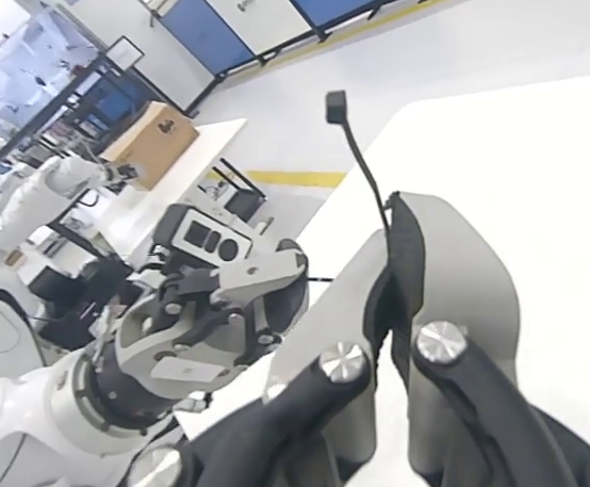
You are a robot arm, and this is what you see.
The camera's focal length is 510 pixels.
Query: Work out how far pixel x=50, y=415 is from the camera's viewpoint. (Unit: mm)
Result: ~330 mm.
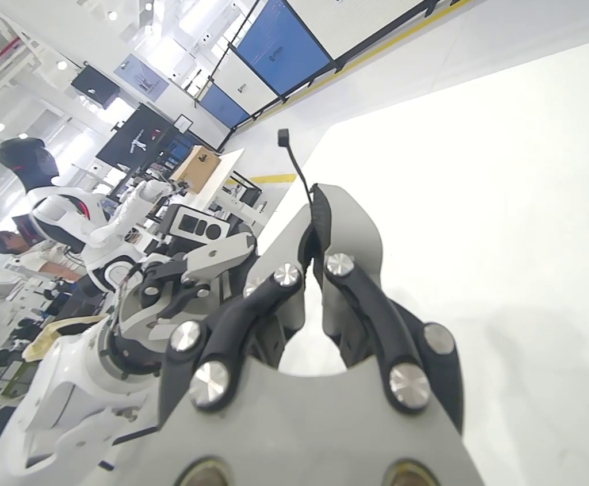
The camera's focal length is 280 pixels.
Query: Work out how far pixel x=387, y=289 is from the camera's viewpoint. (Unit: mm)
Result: ~313 mm.
